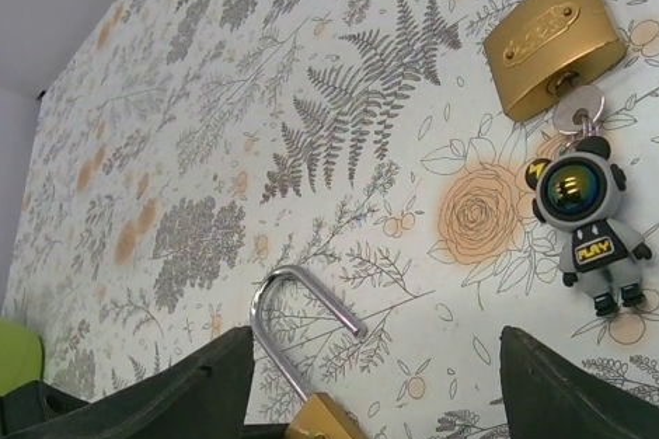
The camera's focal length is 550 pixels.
- lateral correction for the brass padlock seen at (555, 41): right by 6.5 centimeters
- the brass padlock seen at (555, 41) forward distance from tips along the approach axis: 11.3 centimeters
- side offset from the jaws to the key seen at (578, 111): right by 7.2 centimeters
- fingers to the key seen at (578, 111) forward along the approach axis: 9.0 centimeters
- jaw tips to the small figure charm forward along the approach axis: 5.5 centimeters
- the small figure charm lateral offset from the gripper axis: right by 6.5 centimeters
